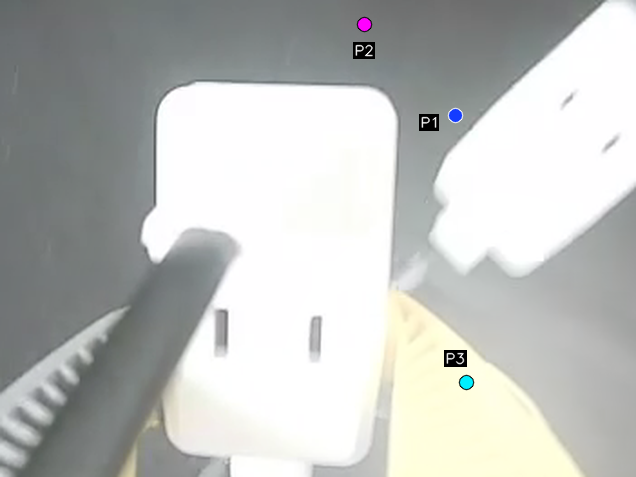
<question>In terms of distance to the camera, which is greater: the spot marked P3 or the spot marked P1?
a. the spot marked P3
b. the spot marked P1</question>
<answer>b</answer>
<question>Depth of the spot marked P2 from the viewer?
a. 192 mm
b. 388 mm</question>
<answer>a</answer>
